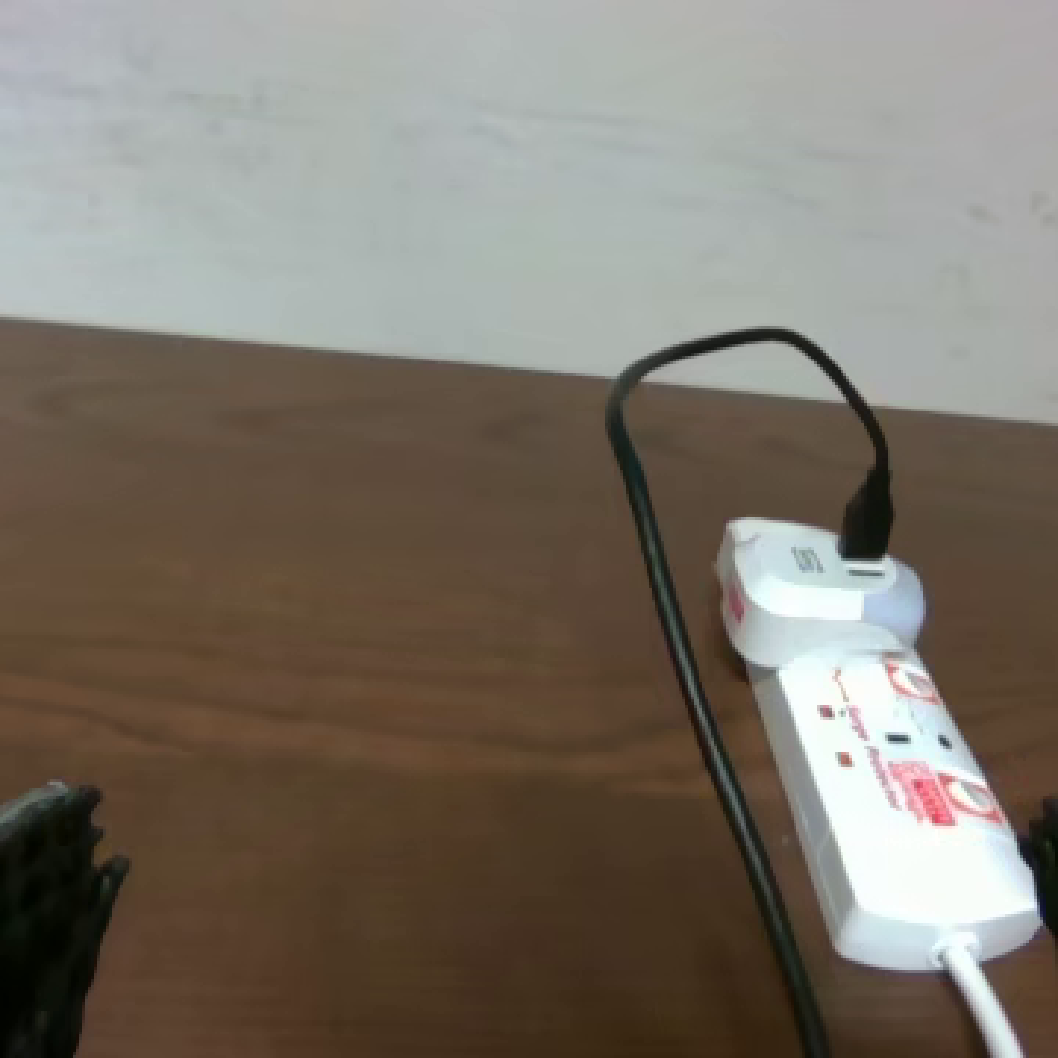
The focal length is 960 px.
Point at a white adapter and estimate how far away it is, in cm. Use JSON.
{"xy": [906, 839], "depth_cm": 27.5}
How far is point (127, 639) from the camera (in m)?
0.353
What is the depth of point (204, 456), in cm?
47.1
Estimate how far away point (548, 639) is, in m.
0.378
